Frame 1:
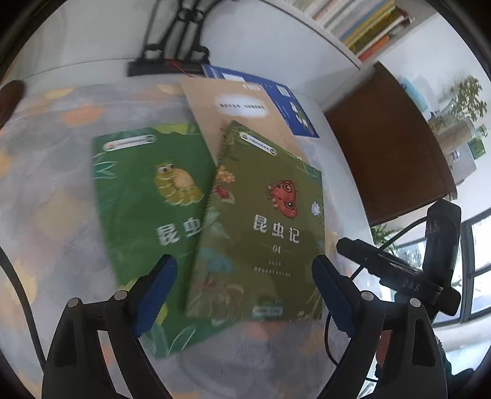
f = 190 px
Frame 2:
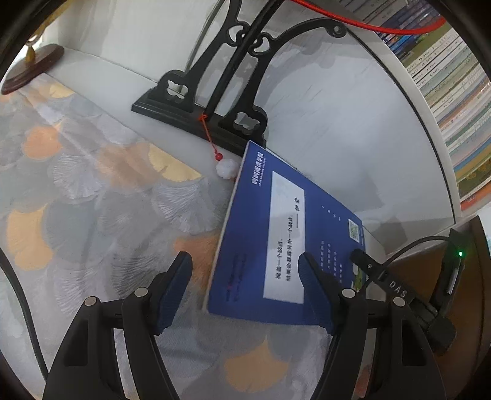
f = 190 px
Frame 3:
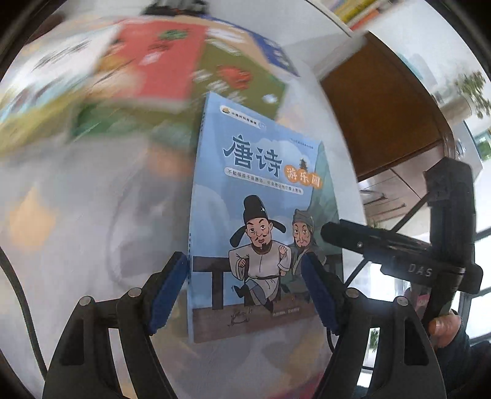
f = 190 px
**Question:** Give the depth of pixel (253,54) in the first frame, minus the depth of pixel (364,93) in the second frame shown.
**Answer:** 15.1cm

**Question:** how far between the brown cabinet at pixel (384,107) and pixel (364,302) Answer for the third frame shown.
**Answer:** 44.7cm

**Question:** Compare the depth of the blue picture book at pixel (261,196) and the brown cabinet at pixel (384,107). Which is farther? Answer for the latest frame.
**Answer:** The brown cabinet

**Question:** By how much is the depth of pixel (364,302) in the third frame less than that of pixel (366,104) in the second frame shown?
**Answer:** 8.0cm

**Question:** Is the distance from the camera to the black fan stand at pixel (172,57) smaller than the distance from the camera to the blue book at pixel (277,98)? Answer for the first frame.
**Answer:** Yes

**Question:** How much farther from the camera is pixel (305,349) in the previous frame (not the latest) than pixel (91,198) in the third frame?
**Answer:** 2.0cm

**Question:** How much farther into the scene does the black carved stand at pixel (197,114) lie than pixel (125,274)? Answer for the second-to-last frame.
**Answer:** 8.0cm

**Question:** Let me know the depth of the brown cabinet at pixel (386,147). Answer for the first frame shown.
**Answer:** 35.3cm

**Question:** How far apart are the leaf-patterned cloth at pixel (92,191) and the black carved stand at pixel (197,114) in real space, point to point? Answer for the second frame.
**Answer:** 12.5cm

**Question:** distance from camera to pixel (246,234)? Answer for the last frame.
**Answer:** 14.8cm

